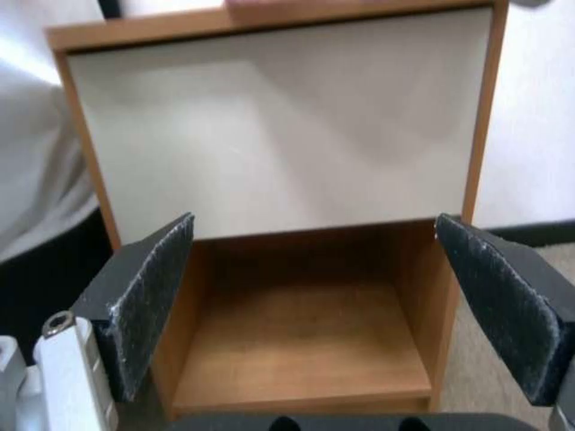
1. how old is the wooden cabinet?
i can't tell its age from the photo.
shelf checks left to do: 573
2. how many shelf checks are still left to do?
there are 573 shelf checks left to do.
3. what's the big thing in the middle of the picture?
a wooden shelf unit with a white panel
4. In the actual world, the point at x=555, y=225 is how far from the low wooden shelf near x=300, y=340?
64.4 centimeters.
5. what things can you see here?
there's a wooden shelf unit with a white panel, two dark gripper fingers, a white plastic-looking part at the lower left, a pale wall and a bit of grey floor.
